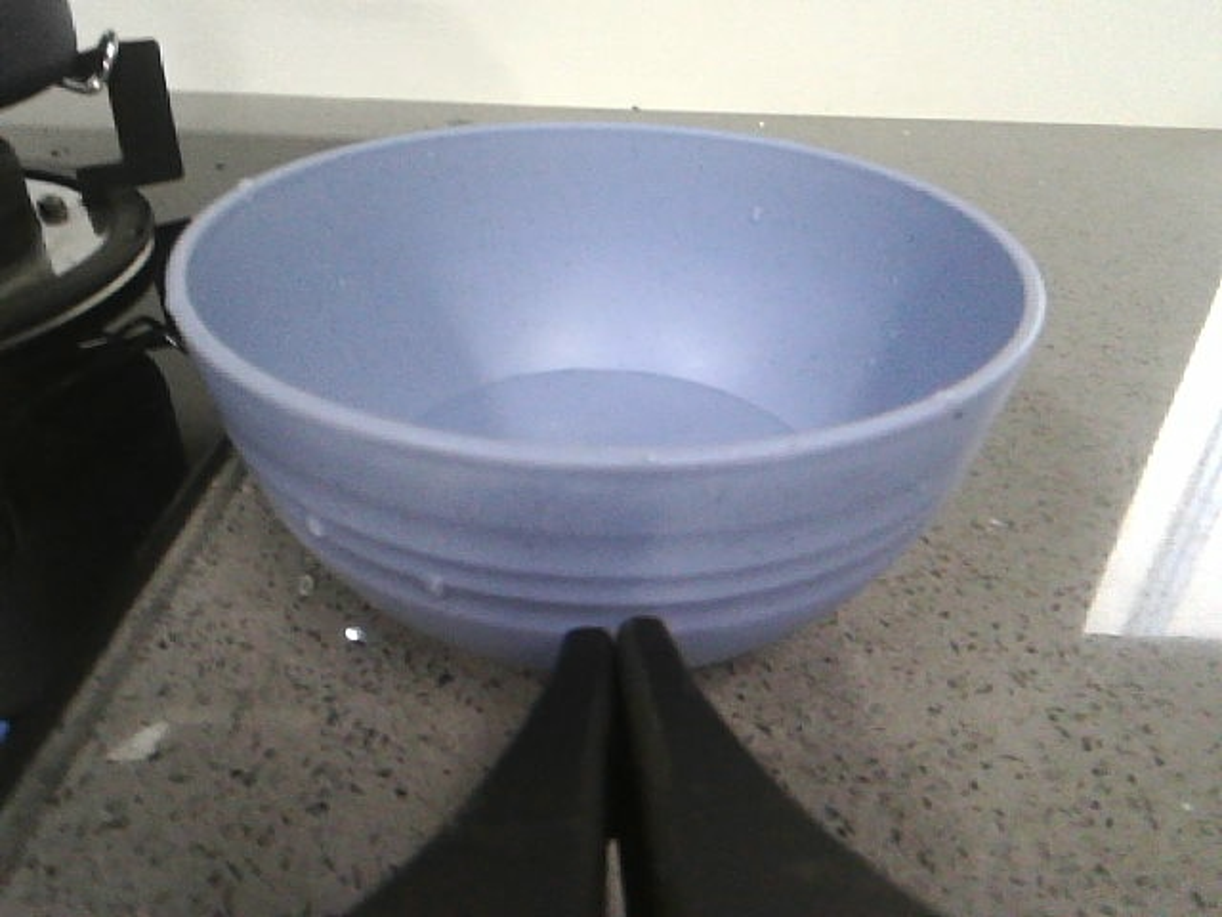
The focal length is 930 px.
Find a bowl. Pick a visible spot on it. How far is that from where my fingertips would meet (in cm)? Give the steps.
Where the fingertips would meet: at (623, 692), depth ≈ 11.7 cm
Bowl: at (554, 377), depth ≈ 25.0 cm
Ahead = object depth - fingertip depth = 25.0 - 11.7 = 13.3 cm
Right of the fingertips ≈ -1.8 cm
Down from the fingertips ≈ -4.8 cm
Total distance = √(ahead² + right² + down²) = √(13.3² + (-1.8)² + (-4.8)²) = 14.3 cm
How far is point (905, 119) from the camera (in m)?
0.54
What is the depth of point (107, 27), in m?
0.52
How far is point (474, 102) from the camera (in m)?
0.54
